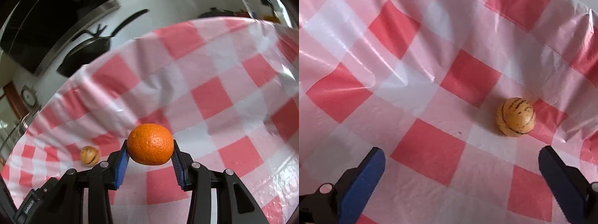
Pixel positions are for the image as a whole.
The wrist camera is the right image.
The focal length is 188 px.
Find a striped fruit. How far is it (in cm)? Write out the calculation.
Location: (515, 117)
Edges: (513, 97), (516, 137)
Size in the image = sqrt((516 - 513)^2 + (137 - 97)^2) = 40 px
Actual size ≈ 4.4 cm
Distance from the camera = focal length * actual size / size in the image = 188 * 4.4 / 40 = 20.7 cm
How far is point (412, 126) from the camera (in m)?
0.176
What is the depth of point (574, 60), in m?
0.176
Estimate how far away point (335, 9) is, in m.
0.141
